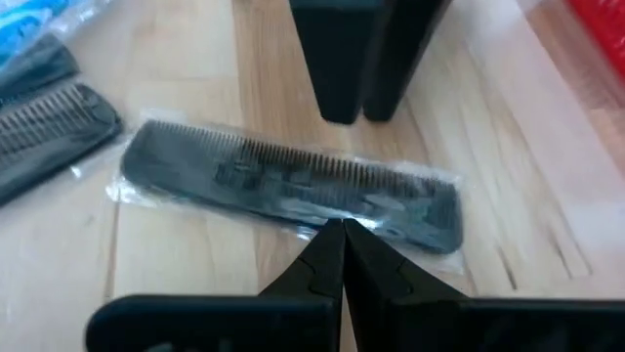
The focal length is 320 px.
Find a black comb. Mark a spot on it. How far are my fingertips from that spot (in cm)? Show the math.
Where the fingertips would meet: pixel (343, 231), depth ≈ 10.9 cm
Black comb: pixel (292, 186), depth ≈ 11.8 cm
Forward = object depth - fingertip depth = 11.8 - 10.9 = 0.9 cm
Right of the fingertips ≈ -1.8 cm
Down from the fingertips ≈ -1.5 cm
Distance = √(forward² + right² + down²) = √(0.9² + (-1.8)² + (-1.5)²) = 2.5 cm
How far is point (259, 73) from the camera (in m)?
0.139
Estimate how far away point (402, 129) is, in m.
0.139
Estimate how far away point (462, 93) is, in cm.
15.5
